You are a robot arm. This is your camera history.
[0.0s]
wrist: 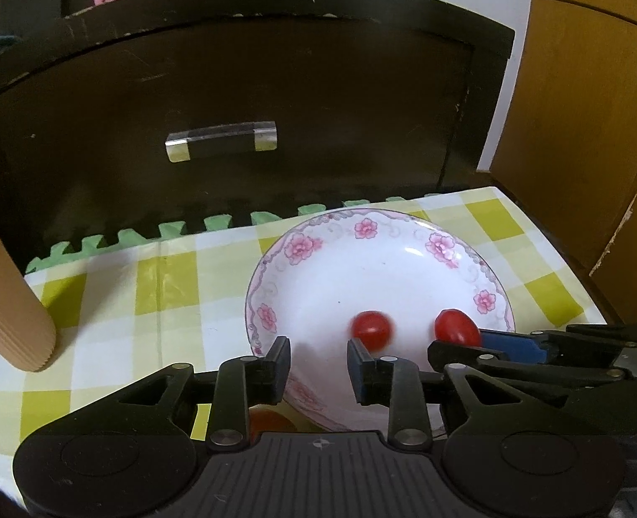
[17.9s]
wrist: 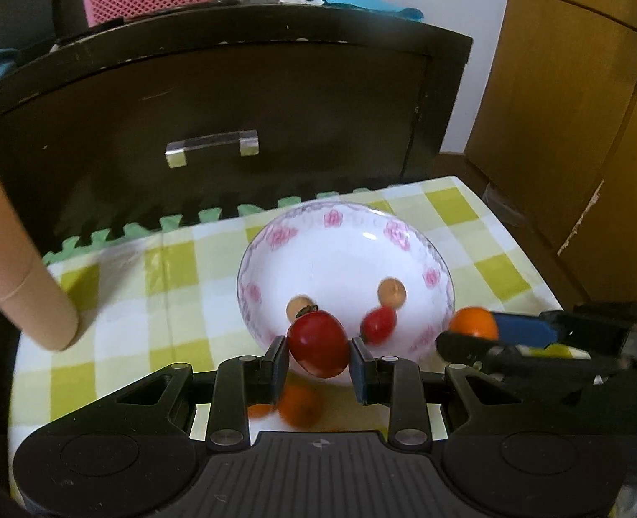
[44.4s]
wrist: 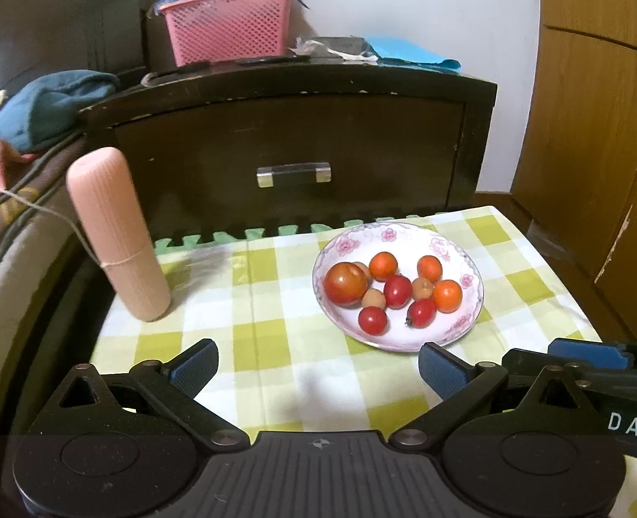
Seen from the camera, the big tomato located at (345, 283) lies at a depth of 29.5 cm.
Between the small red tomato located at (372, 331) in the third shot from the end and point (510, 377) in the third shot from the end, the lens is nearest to point (510, 377) in the third shot from the end.
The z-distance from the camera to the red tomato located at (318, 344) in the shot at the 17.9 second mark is 14.1 cm.
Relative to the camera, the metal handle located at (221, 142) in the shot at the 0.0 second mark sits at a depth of 22.8 cm.
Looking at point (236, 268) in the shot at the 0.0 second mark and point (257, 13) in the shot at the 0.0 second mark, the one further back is point (236, 268) in the shot at the 0.0 second mark.
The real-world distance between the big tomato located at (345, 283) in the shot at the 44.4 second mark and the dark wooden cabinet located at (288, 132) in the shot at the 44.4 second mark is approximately 19.5 cm.
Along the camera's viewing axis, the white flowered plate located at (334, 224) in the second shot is 31.5 cm out.
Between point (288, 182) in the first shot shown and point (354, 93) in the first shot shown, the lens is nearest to point (354, 93) in the first shot shown.
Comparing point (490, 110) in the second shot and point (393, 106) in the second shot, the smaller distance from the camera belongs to point (393, 106) in the second shot.
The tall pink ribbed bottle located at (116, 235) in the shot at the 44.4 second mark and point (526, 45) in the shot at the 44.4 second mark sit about 106.2 cm from each other.
